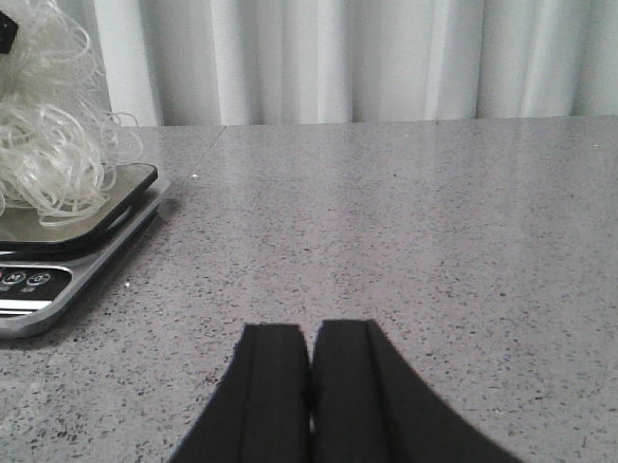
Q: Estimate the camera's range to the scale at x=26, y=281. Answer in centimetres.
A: 28.9 centimetres
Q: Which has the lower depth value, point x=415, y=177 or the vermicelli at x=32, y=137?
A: the vermicelli at x=32, y=137
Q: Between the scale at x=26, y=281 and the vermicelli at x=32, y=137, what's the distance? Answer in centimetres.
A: 10.5 centimetres
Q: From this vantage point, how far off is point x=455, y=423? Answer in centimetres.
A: 7.4 centimetres
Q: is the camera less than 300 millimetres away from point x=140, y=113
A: no
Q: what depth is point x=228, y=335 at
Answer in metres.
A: 0.276 metres
